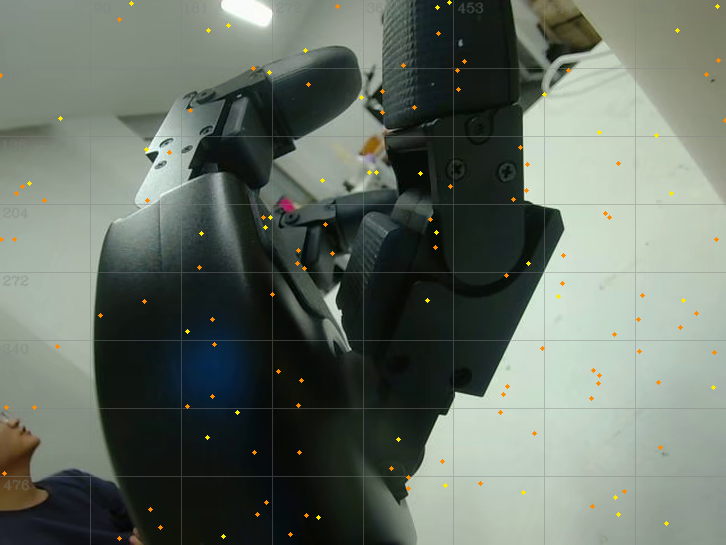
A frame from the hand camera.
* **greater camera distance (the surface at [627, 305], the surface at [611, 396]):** the surface at [627, 305]
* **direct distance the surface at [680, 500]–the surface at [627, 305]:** 9.5 centimetres
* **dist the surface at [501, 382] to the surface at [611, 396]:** 6.6 centimetres
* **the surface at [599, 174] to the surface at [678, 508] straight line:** 24.8 centimetres
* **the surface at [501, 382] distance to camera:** 21.5 centimetres
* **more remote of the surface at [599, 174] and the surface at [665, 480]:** the surface at [599, 174]
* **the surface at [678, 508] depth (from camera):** 11.0 centimetres
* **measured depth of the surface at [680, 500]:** 11.1 centimetres
